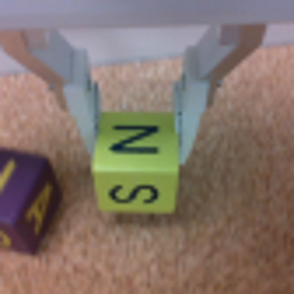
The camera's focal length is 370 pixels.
1. Across, is the yellow block bigger than 7 cm? (yes/no)
No.
2. Give me the depth of the yellow block.
About 15.3 cm.
3. Give me the range from the camera to the small dark purple cube.
About 15.3 cm.
